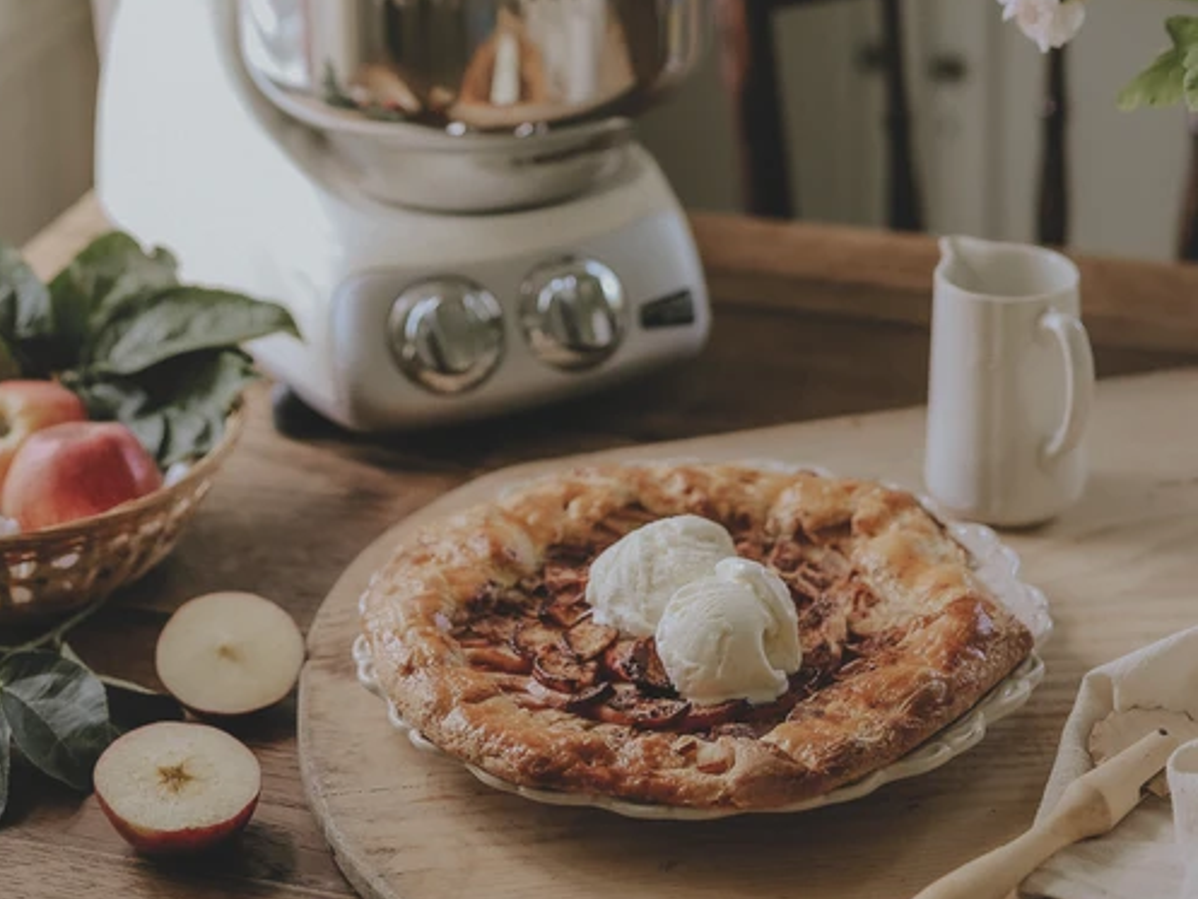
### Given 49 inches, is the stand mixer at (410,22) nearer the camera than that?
no

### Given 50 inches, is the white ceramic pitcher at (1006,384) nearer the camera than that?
no

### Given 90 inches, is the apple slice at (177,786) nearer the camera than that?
yes

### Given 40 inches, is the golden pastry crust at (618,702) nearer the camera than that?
no

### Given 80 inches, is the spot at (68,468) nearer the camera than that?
yes

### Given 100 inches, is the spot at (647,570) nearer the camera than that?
yes

